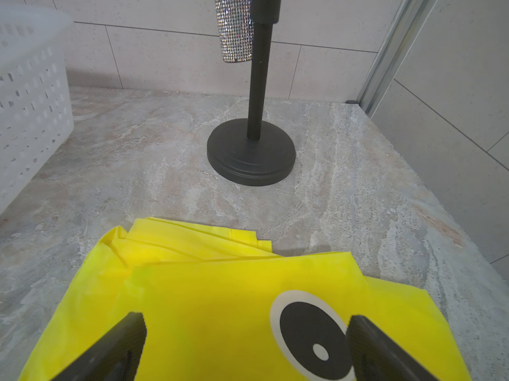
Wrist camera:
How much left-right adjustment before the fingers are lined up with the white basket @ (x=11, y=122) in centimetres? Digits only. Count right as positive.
-19.0
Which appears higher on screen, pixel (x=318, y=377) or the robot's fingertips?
the robot's fingertips
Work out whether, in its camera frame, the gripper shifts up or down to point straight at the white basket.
up
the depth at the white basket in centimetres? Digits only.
17.1
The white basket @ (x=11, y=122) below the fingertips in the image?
no
